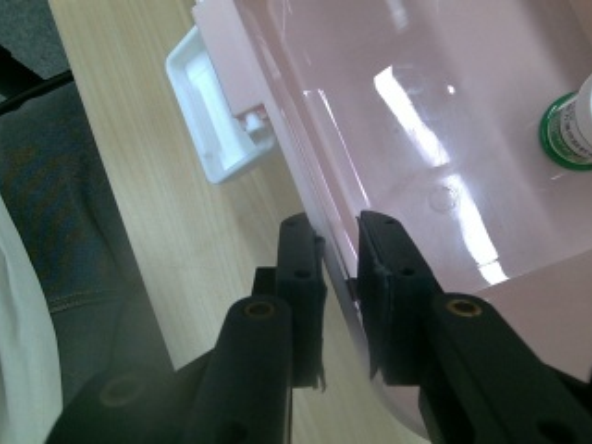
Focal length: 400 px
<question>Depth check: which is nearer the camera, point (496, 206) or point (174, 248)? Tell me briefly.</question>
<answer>Pretty sure it's point (496, 206).</answer>
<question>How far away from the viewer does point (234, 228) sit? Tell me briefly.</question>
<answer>Somewhere near 233 mm.</answer>
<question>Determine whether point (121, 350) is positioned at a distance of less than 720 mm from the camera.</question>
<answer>Yes.</answer>
